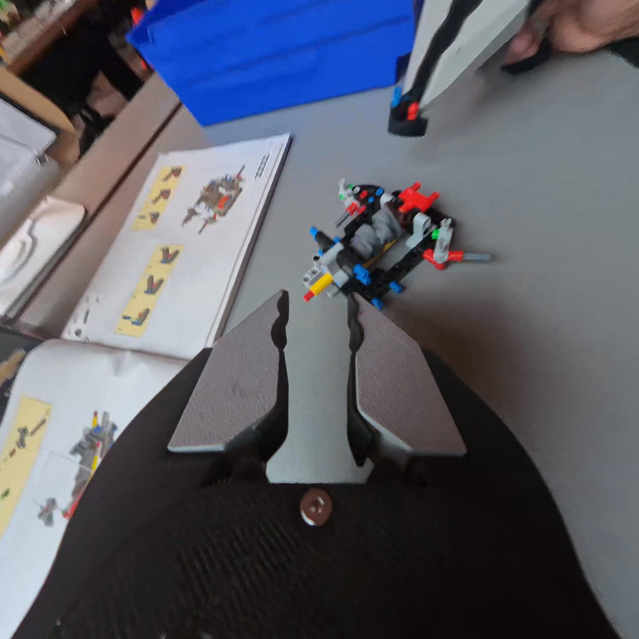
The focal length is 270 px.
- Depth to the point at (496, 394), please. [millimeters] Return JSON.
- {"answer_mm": 145}
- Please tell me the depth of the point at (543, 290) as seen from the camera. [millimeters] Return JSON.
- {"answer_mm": 158}
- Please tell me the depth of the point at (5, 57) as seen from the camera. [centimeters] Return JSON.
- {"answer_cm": 106.1}
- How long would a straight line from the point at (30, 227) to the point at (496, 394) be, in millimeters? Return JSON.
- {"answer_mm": 618}
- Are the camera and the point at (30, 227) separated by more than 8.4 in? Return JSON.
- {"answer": true}
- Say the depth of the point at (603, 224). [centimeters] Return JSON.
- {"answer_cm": 16.2}
